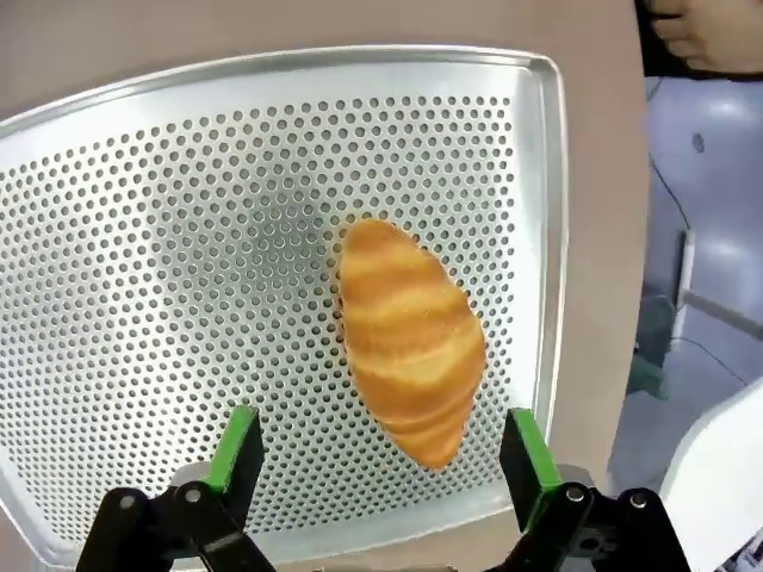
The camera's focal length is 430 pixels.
> What's the minimum gripper opening that fits around the croissant located at 408,340?
2.6 in.
